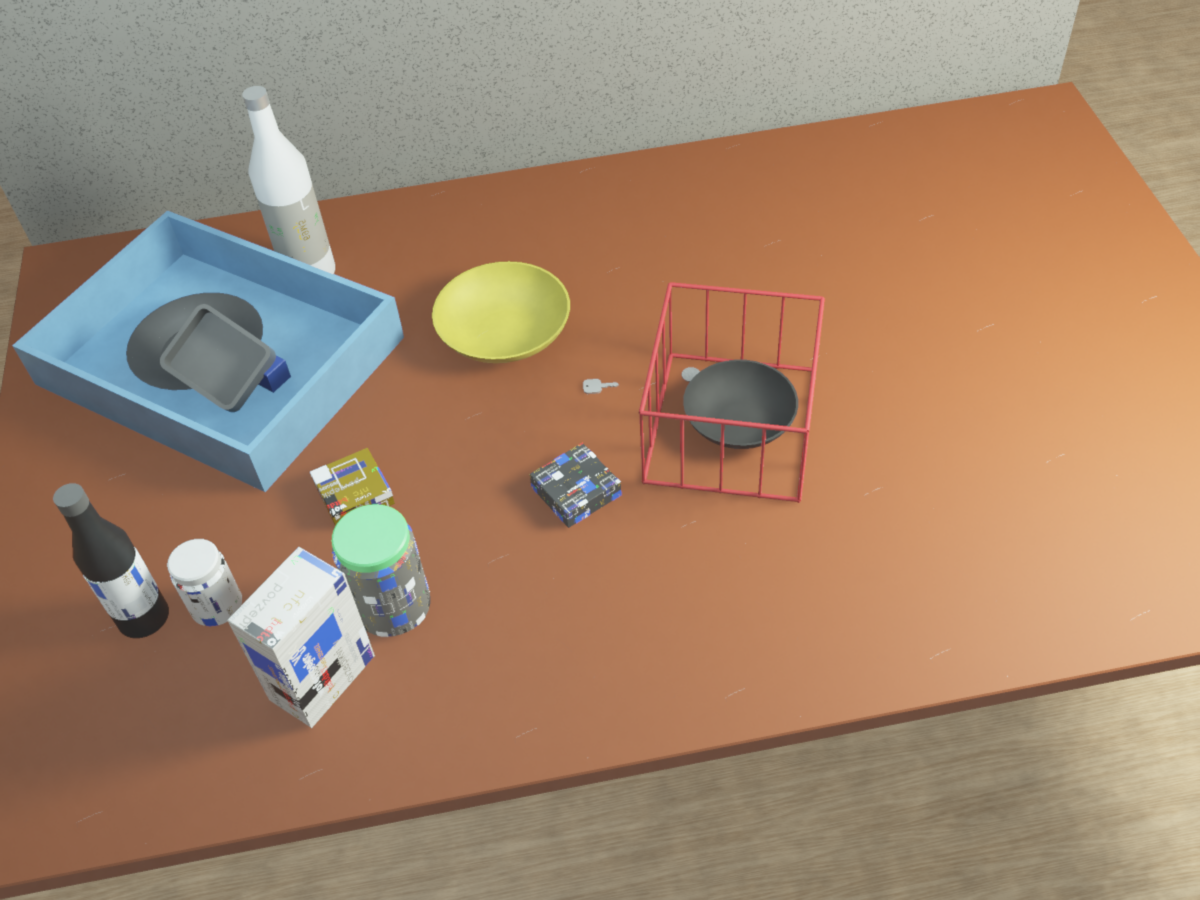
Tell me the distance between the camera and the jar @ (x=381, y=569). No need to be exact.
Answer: 1.3 m.
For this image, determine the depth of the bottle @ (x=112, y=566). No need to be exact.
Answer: 1.4 m.
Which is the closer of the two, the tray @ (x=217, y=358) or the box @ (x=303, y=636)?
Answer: The box.
